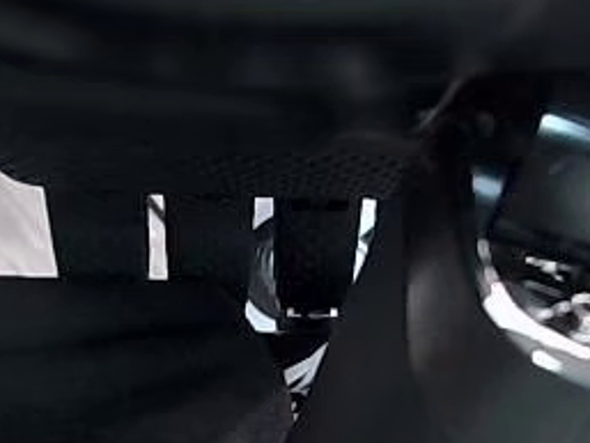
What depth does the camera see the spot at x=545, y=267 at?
8.3 centimetres
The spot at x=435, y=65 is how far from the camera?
7.8 centimetres
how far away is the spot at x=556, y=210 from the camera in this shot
8.0 centimetres
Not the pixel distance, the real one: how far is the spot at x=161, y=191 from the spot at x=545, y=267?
6.1 centimetres
